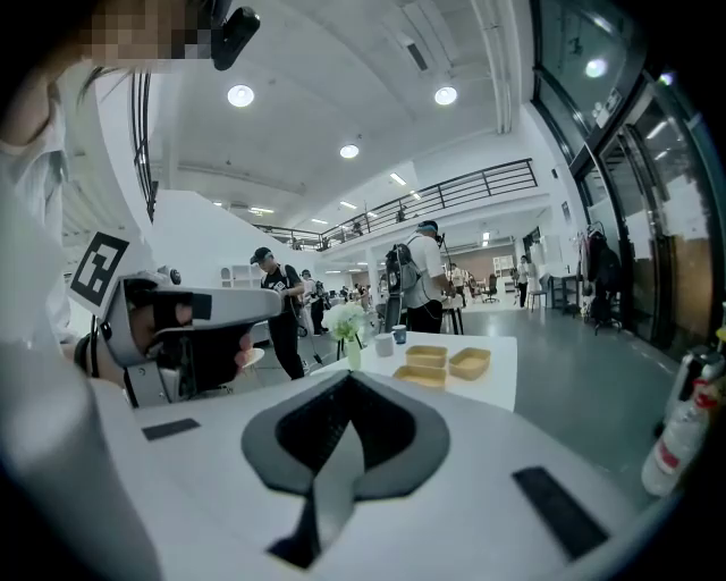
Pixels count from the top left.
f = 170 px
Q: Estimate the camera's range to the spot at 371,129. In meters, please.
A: The z-distance from the camera to the spot at 371,129 is 3.331 m.
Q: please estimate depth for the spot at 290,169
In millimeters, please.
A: The range from the camera to the spot at 290,169 is 4150 mm.
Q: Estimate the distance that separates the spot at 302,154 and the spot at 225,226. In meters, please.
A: The spot at 302,154 and the spot at 225,226 sit about 2.748 m from each other.
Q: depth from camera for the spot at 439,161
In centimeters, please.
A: Along the camera's viewing axis, the spot at 439,161 is 368.5 cm out.
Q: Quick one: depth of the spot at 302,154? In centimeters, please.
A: The camera sees the spot at 302,154 at a depth of 373.7 cm.
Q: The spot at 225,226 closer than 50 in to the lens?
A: no
